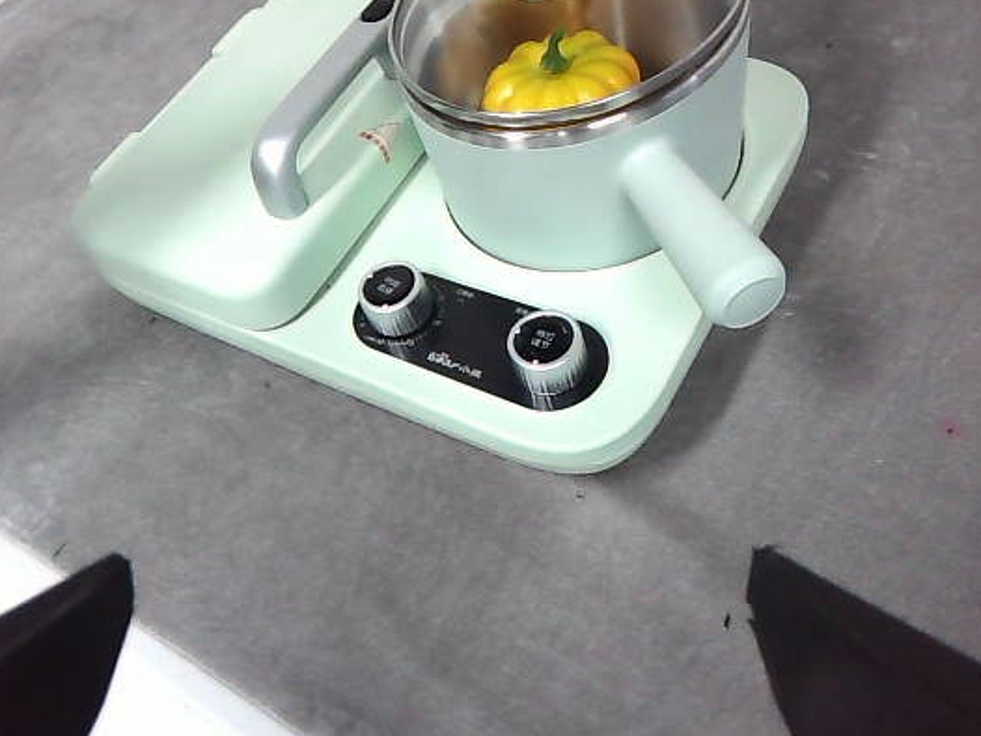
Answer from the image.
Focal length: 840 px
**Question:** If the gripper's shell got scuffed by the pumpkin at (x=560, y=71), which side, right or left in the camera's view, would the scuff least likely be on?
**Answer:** Left.

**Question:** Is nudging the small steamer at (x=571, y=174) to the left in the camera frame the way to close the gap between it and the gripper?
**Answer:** Yes.

